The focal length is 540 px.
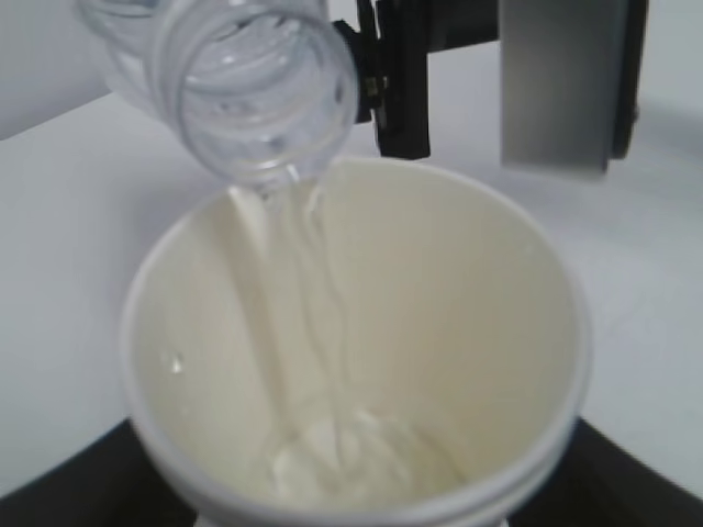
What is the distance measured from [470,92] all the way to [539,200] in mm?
127

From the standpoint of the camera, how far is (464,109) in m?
0.37

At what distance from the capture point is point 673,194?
301mm

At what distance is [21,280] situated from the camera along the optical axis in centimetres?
24.3

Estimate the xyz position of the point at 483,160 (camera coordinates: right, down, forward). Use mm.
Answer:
(77, -53, 324)

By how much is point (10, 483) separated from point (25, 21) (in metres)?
0.32

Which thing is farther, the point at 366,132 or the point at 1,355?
the point at 366,132

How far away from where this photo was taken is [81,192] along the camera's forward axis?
0.963 feet

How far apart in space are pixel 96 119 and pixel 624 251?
1.054ft

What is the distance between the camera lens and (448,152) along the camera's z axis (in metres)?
0.33

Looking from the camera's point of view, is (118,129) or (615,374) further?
(118,129)

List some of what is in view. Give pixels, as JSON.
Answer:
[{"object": "cup", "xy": [439, 331]}]

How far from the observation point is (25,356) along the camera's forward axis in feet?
0.70

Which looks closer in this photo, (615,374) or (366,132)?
(615,374)

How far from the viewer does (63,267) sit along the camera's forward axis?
25.1cm

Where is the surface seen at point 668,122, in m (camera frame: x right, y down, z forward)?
(0.208, -0.084, 0.360)

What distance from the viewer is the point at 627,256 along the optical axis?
0.26 meters

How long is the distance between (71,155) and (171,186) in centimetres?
7.1
